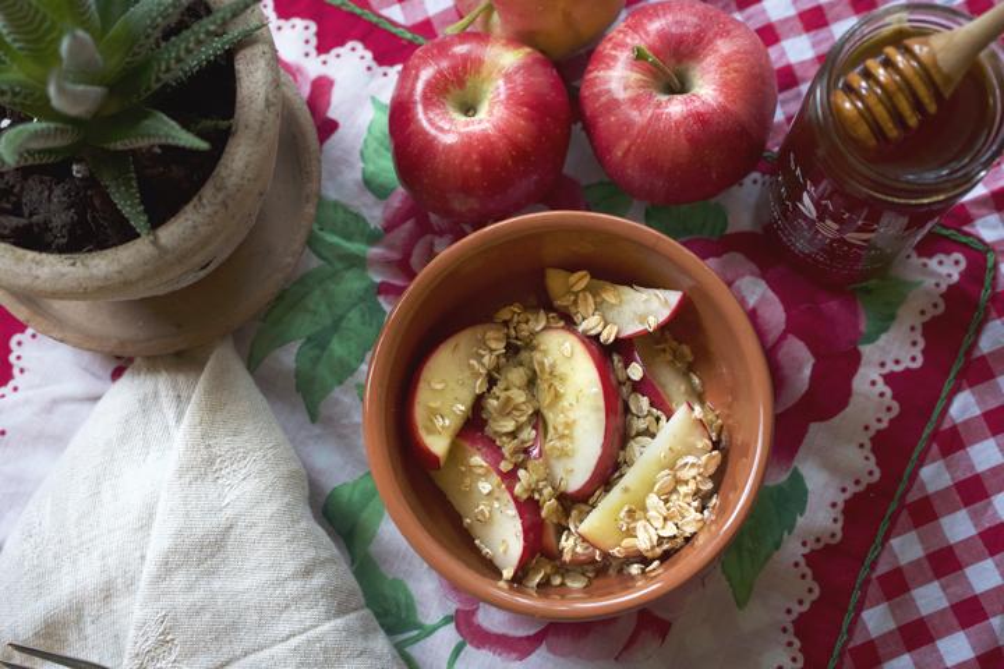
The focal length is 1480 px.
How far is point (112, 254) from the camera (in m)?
0.50
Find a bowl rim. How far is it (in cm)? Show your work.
Position in the image: (449, 559)
Endpoints: (502, 606), (625, 219)
Size in the image = sqrt((625 - 502)^2 + (606 - 219)^2) = 406 px
Actual size: about 15.2 cm
Distance = focal length * actual size / size in the image = 1480 * 15.2 / 406 = 55.4 cm
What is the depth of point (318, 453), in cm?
62.2
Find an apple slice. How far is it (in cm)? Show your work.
Position in the image: (577, 411)
Endpoints: (566, 328), (587, 498)
Size in the image = sqrt((587 - 566)^2 + (498 - 328)^2) = 171 px
Actual size: about 6.6 cm
Distance = focal length * actual size / size in the image = 1480 * 6.6 / 171 = 57.1 cm
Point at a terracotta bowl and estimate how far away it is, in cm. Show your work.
Position in the image: (522, 279)
Endpoints: (366, 443), (759, 343)
Size in the image = sqrt((759 - 366)^2 + (443 - 343)^2) = 406 px
Actual size: about 15.6 cm
Distance = focal length * actual size / size in the image = 1480 * 15.6 / 406 = 56.9 cm
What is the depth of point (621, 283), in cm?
59.8
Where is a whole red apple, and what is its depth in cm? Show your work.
Position in the image: (478, 127)
Endpoints: (469, 222), (488, 36)
Size in the image = sqrt((488 - 469)^2 + (222 - 36)^2) = 187 px
Actual size: about 7.3 cm
Distance = focal length * actual size / size in the image = 1480 * 7.3 / 187 = 57.8 cm
